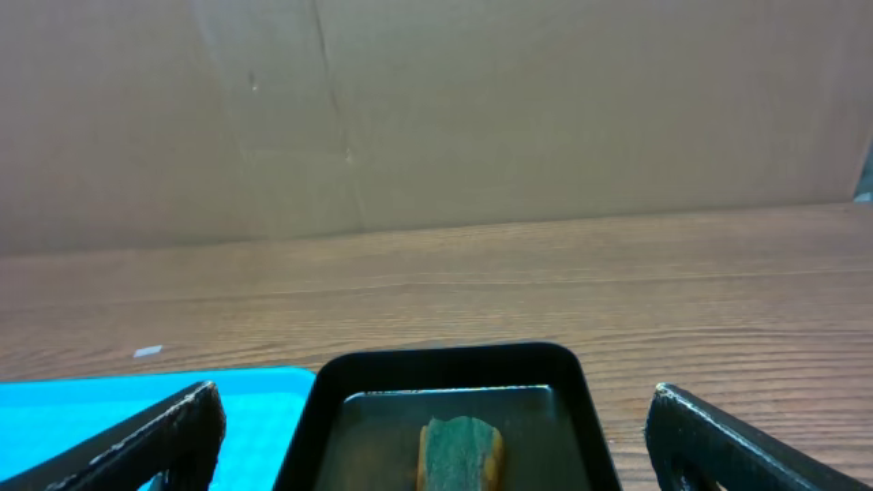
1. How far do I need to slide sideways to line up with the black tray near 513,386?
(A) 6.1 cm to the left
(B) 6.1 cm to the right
(B)
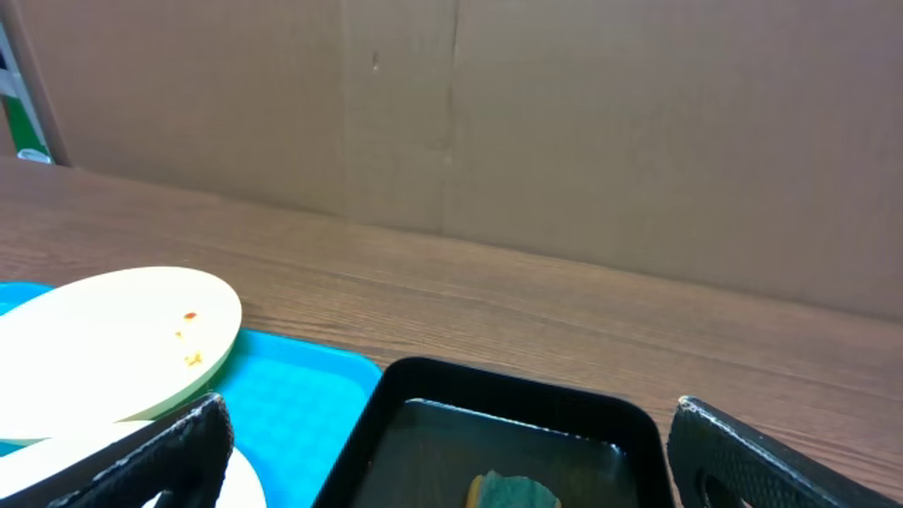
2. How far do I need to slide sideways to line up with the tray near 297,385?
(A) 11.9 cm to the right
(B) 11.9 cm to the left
(B)
